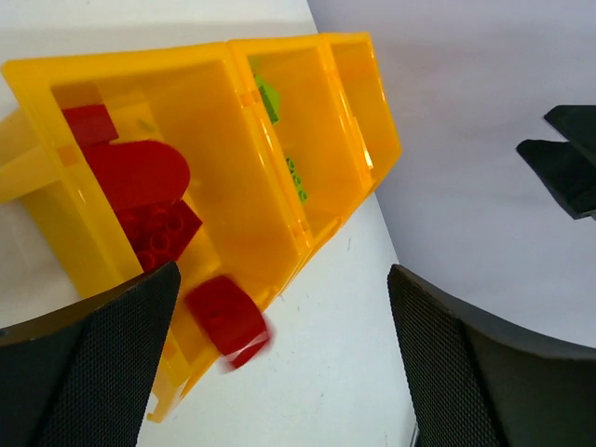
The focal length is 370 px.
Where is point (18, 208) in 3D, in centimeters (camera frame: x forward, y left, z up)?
(18.3, 14.1, 0.9)

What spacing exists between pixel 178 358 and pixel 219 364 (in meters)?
0.122

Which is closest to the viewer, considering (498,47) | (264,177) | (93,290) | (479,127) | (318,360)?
(93,290)

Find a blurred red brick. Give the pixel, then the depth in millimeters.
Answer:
(228, 321), 201 millimeters

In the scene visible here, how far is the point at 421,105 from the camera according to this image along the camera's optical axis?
1.560ft

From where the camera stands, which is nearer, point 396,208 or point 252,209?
point 252,209

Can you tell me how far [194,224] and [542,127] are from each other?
424mm

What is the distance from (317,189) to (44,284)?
0.772ft

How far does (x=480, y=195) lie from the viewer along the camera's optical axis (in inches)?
19.95

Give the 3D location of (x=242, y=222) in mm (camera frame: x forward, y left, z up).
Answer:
(251, 37, 3)

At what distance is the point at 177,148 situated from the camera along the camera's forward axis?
0.251 metres

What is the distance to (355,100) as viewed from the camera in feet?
1.340

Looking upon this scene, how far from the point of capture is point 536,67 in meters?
0.400

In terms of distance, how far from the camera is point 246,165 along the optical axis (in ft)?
0.746

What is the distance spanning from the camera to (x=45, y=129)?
0.421ft

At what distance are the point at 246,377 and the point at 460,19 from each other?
1.433ft

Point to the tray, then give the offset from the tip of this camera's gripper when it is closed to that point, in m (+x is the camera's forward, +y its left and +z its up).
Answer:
[310,244], offset (0.098, -0.015, 0.005)

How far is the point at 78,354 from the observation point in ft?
0.267

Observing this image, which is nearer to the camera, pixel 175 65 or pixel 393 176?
pixel 175 65
